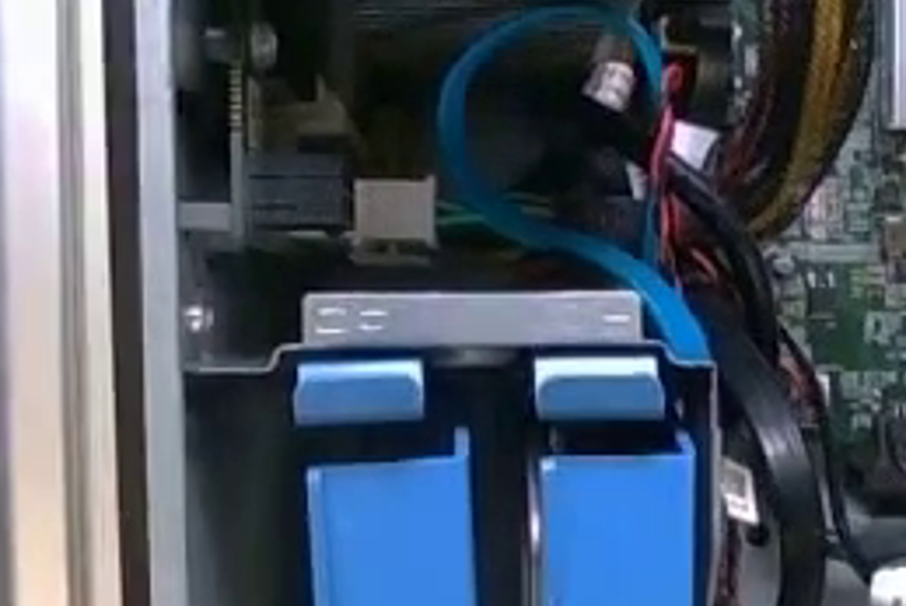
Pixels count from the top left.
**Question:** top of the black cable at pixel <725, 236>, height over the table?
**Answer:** 3.9 inches

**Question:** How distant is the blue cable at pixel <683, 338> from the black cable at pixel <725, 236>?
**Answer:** 0.9 inches

